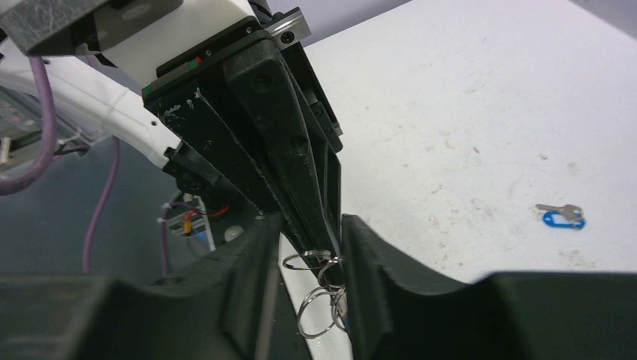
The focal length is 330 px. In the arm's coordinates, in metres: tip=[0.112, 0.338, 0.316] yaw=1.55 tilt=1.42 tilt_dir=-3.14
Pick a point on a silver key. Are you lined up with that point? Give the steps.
Silver key: pixel (572, 211)
Where the gripper would land if lowered straight down: (313, 226)
Offset right in the image ≈ 0.290 m
Offset up in the image ≈ 0.123 m
Image right, in the arm's axes = (cos(yaw), sin(yaw)) = (cos(1.55), sin(1.55)) = (0.021, 1.000)
Image up, in the arm's axes = (-sin(yaw), cos(yaw)) = (-1.000, 0.021)
Move = offset right * image right + offset up * image up = 0.290 * (0.021, 1.000) + 0.123 * (-1.000, 0.021) = (-0.117, 0.293) m
Goal = tip + move = (0.112, 0.338) + (-0.117, 0.293) = (-0.005, 0.631) m
Distance to move = sqrt((-0.117)^2 + 0.293^2) = 0.315 m
Lined up (within 0.02 m)? 0.315 >= 0.02, so no
